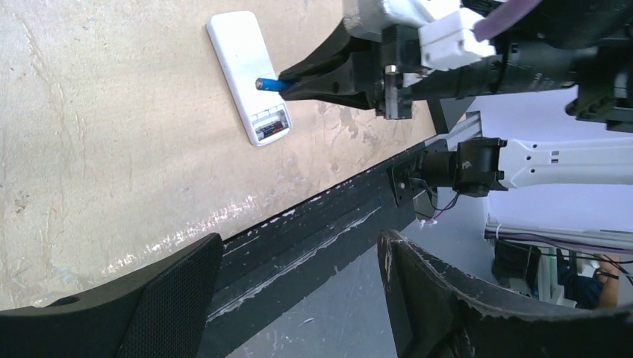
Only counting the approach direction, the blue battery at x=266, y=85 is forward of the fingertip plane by 15.2 cm.
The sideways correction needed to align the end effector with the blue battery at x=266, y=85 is 3.6 cm left.
